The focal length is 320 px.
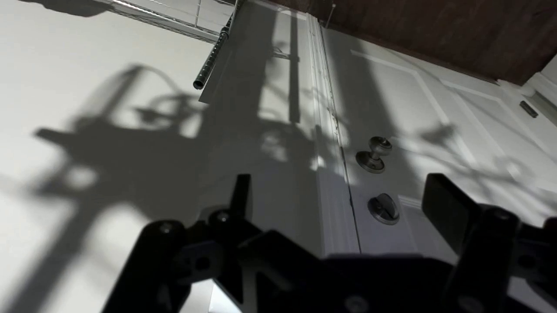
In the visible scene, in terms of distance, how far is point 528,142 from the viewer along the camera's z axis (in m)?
1.084

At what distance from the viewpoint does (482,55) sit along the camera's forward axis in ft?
4.871

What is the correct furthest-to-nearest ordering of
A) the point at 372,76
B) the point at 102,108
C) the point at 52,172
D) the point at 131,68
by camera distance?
1. the point at 372,76
2. the point at 131,68
3. the point at 102,108
4. the point at 52,172

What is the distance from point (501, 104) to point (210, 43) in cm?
118.1

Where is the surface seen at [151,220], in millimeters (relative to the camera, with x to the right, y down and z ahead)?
(-179, 87, 441)

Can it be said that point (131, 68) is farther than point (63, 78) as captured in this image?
Yes

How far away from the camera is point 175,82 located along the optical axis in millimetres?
722

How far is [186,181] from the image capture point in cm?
51.4

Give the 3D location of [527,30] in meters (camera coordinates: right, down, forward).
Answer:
(1.083, -0.558, 1.401)

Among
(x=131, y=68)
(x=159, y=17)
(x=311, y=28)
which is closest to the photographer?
(x=131, y=68)

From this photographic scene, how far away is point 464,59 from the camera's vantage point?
4.938ft

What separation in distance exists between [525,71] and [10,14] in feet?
6.432

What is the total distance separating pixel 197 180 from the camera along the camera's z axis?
52.3 cm

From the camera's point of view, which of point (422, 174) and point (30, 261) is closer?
point (30, 261)

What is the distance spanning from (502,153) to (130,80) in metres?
1.031

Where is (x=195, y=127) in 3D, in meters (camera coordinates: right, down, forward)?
(-0.168, -0.059, 0.627)

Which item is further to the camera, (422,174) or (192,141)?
(422,174)

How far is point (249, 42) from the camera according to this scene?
102.6 cm

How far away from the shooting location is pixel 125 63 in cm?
72.0

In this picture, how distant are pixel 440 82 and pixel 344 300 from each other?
4.657ft

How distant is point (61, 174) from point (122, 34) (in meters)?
0.500

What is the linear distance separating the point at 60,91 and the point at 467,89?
1.397 meters

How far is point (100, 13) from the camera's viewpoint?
858 millimetres
